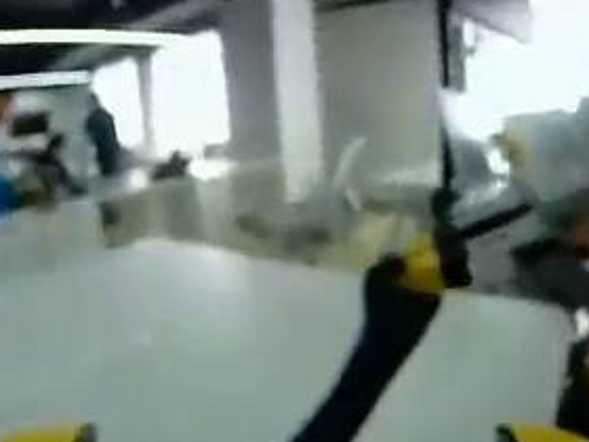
Q: Work out how far pixel 489,379 is from the camera's viewpoint.
A: It's 0.52 metres away.
Q: In terms of distance from the camera, does pixel 552,327 exceed pixel 354,224? (Y/N)
A: N.
Q: is the camera less than 2 metres away from pixel 266,129
(Y/N)
A: N.
Q: Which has more distance from the camera: pixel 139,251 or pixel 160,51?
A: Probably pixel 160,51.
Q: Does pixel 367,32 lie beyond 4 metres of the camera? (Y/N)
A: Y.
